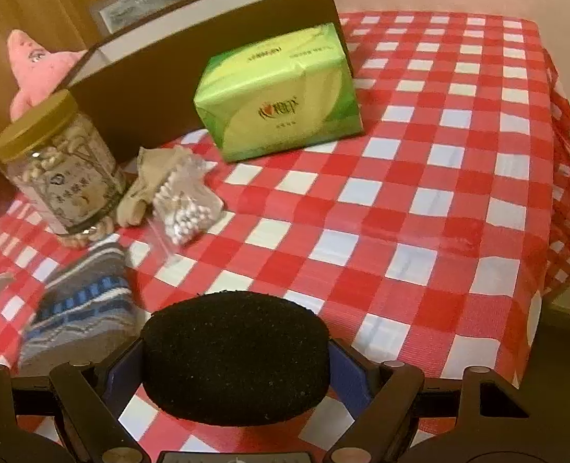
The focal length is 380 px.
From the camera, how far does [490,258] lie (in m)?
0.22

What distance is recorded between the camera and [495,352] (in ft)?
0.58

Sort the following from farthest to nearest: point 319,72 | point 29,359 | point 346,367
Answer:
point 319,72
point 29,359
point 346,367

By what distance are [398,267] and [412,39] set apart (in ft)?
1.19

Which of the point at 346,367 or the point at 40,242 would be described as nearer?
the point at 346,367

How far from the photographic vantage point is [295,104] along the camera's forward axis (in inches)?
12.31

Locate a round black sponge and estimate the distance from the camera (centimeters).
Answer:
(235, 334), 13.0 centimeters

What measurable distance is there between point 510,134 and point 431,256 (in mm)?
147

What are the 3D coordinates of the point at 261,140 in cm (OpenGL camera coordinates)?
(-2.0, 8.1, -34.1)

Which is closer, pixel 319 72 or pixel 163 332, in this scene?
pixel 163 332

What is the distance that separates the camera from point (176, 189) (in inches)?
13.18

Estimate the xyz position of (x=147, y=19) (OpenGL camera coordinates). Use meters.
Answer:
(-0.211, 0.348, -0.538)

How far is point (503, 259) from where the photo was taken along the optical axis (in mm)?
212

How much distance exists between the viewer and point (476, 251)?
0.22m

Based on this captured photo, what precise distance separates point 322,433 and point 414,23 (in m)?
0.54

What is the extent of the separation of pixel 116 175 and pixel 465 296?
0.32 m

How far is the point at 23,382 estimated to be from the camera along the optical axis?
0.244 feet

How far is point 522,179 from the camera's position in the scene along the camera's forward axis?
0.816 feet
